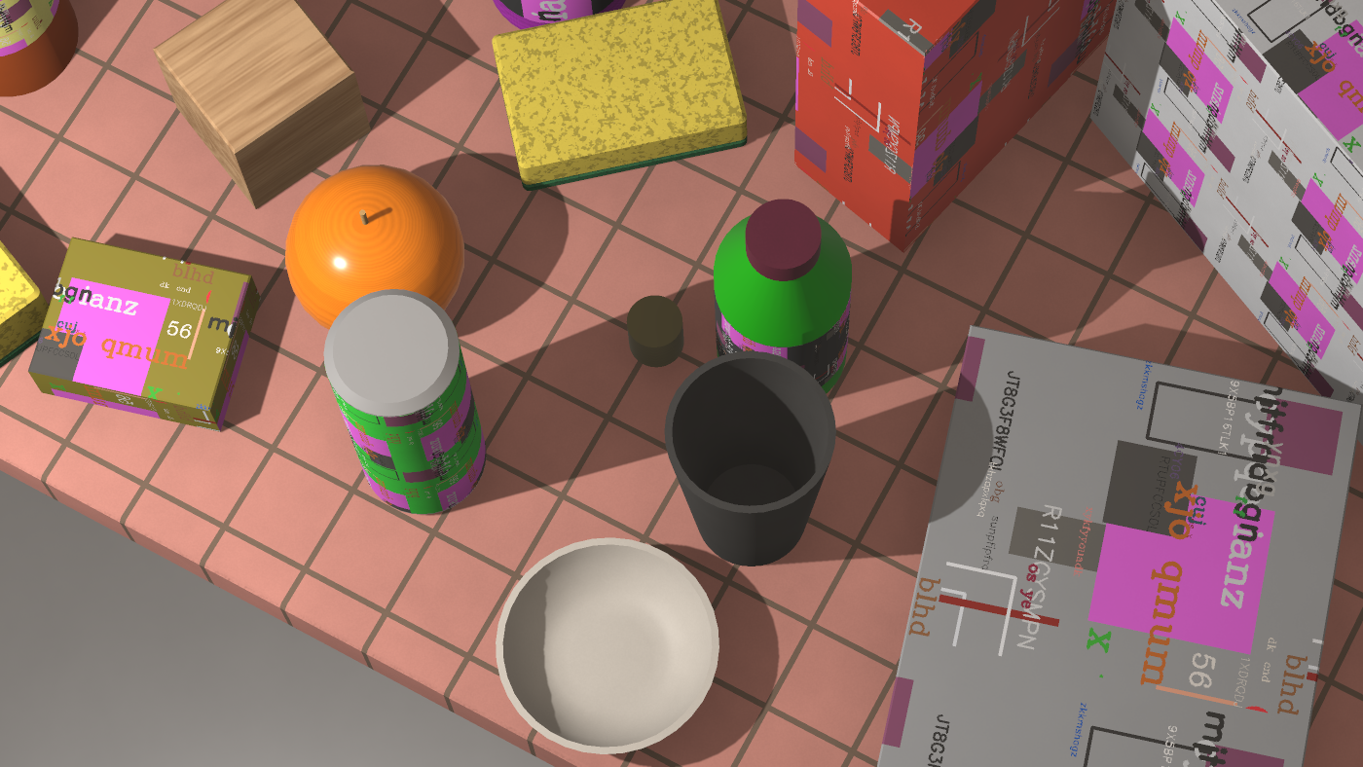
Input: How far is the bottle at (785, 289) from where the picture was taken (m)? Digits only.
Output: 1.26
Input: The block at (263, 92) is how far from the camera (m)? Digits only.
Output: 1.35
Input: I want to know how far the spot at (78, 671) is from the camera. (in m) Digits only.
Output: 2.20
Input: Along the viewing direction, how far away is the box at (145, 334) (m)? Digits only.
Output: 1.35
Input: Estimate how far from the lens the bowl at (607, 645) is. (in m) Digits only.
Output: 1.32
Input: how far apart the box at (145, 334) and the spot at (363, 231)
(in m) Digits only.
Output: 0.11
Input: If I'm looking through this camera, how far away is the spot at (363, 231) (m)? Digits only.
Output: 1.32
